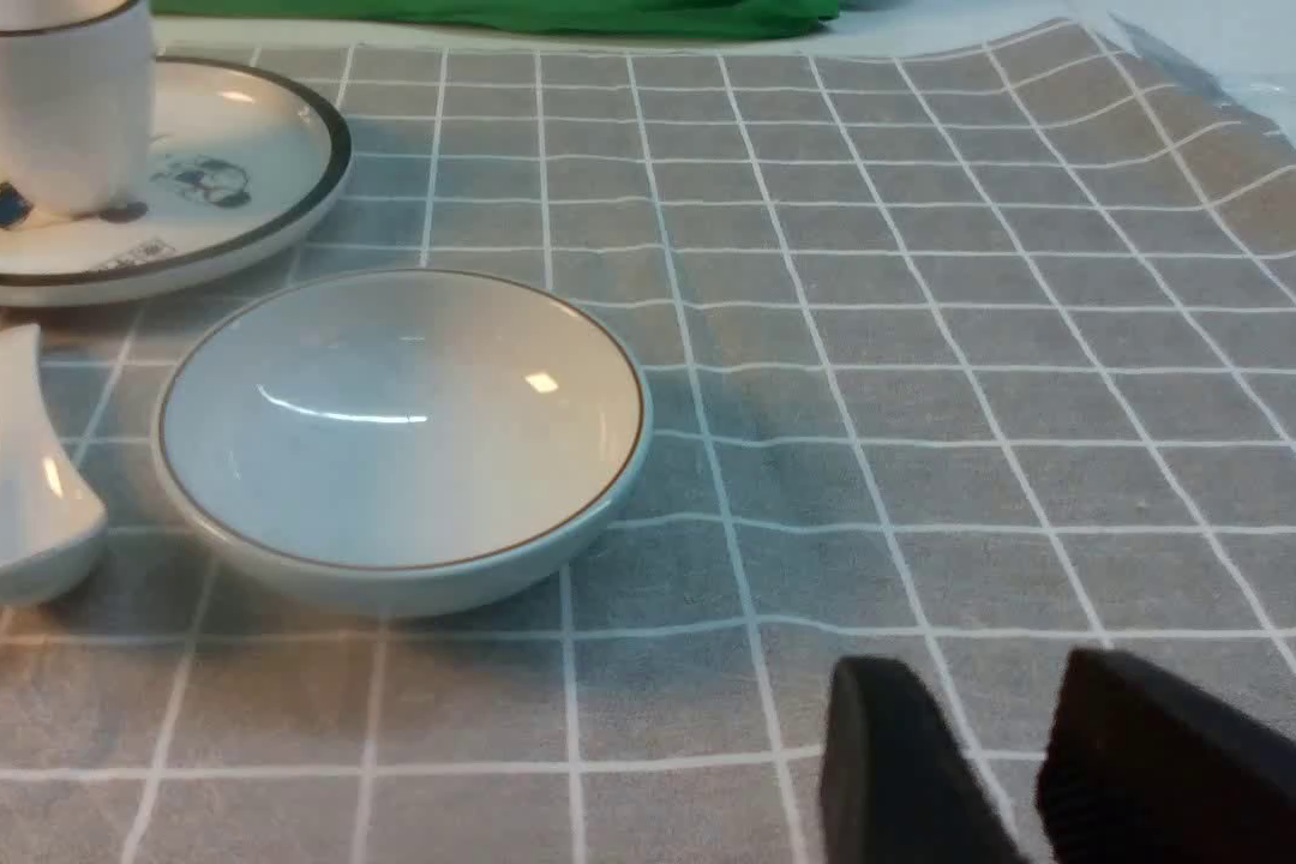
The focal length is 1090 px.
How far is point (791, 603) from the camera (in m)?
0.282
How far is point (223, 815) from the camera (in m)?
0.233
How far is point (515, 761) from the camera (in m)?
0.245
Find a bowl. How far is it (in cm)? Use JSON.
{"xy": [401, 433], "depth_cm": 32.4}
